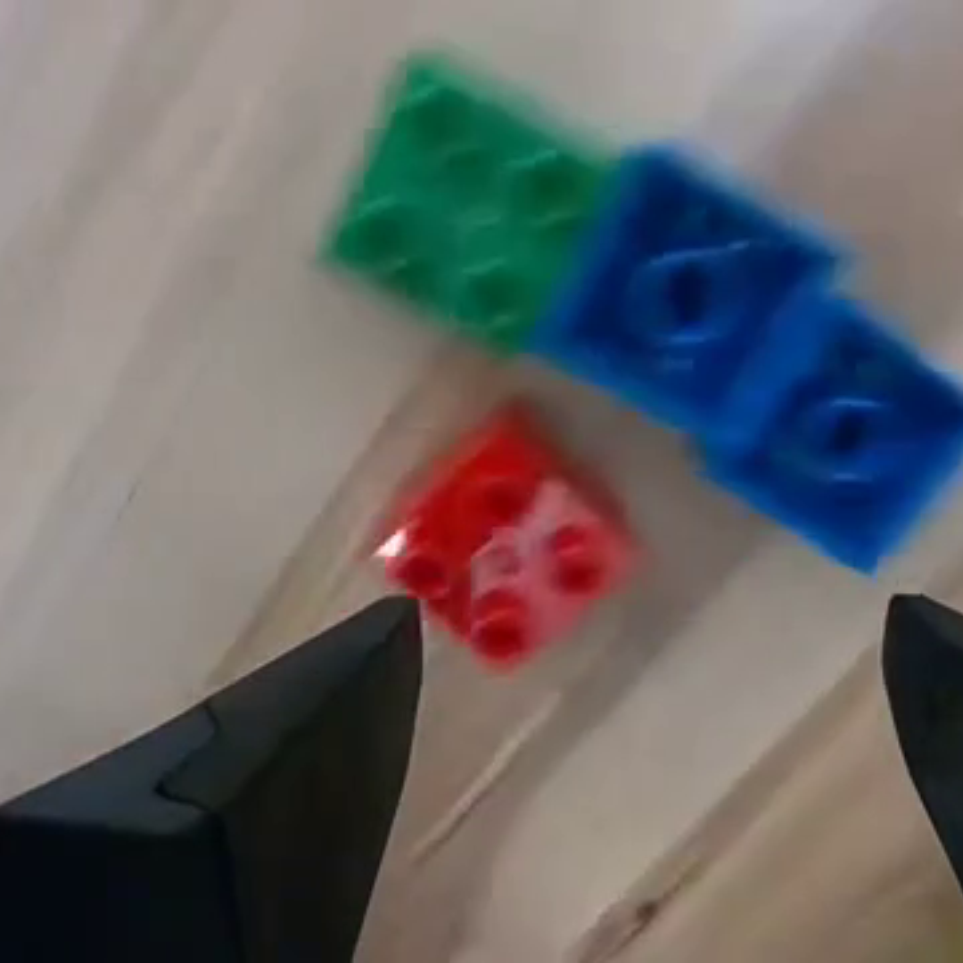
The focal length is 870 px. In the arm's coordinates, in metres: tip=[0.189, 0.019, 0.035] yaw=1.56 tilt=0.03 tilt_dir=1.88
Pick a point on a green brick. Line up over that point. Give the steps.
Green brick: pixel (466, 199)
Where the gripper would land: (633, 507)
Offset right in the image: about -0.025 m
Offset up in the image: about 0.053 m
Image right, in the arm's axes = (cos(yaw), sin(yaw)) = (cos(1.56), sin(1.56)) = (0.011, 1.000)
Image up, in the arm's axes = (-sin(yaw), cos(yaw)) = (-1.000, 0.011)
Move = offset right * image right + offset up * image up = -0.025 * (0.011, 1.000) + 0.053 * (-1.000, 0.011) = (-0.053, -0.024) m
New position = tip + move = (0.189, 0.019) + (-0.053, -0.024) = (0.136, -0.005) m
Length of the move = sqrt((-0.053)^2 + (-0.024)^2) = 0.058 m
Lined up already (within 0.02 m)? 0.058 >= 0.02, so no
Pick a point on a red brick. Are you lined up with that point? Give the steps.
Red brick: pixel (501, 547)
Where the gripper would land: (633, 507)
Offset right in the image: about -0.022 m
Offset up in the image: about 0.002 m
Image right, in the arm's axes = (cos(yaw), sin(yaw)) = (cos(1.56), sin(1.56)) = (0.011, 1.000)
Image up, in the arm's axes = (-sin(yaw), cos(yaw)) = (-1.000, 0.011)
Move = offset right * image right + offset up * image up = -0.022 * (0.011, 1.000) + 0.002 * (-1.000, 0.011) = (-0.002, -0.022) m
New position = tip + move = (0.189, 0.019) + (-0.002, -0.022) = (0.187, -0.003) m
Length of the move = sqrt((-0.002)^2 + (-0.022)^2) = 0.022 m
Lined up (within 0.02 m)? 0.022 >= 0.02, so no
